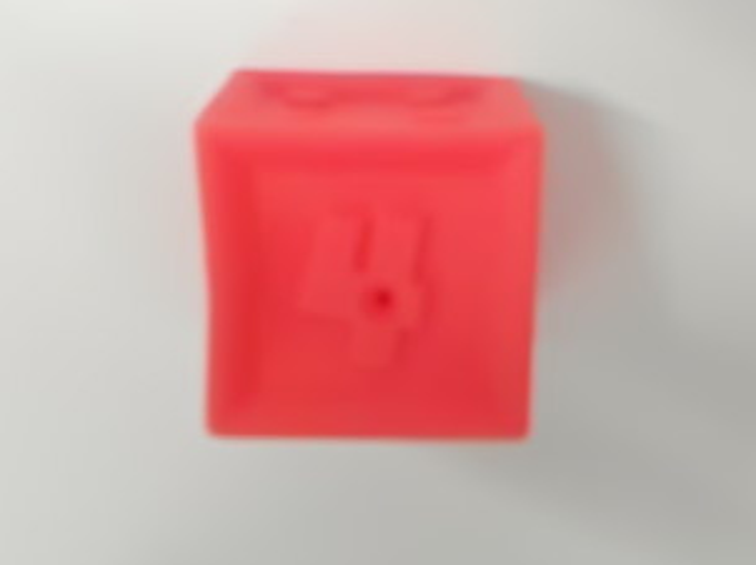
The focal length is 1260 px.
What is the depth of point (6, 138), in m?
0.246
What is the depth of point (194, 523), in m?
0.270
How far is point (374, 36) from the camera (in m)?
0.241
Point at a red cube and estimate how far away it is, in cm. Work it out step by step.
Location: (369, 196)
Edges: (209, 255), (536, 255)
Apparent size = 536 - 209 = 327 px
True size ≈ 5.2 cm
Distance = focal length × true size / apparent size = 1260 × 5.2 / 327 = 20.0 cm
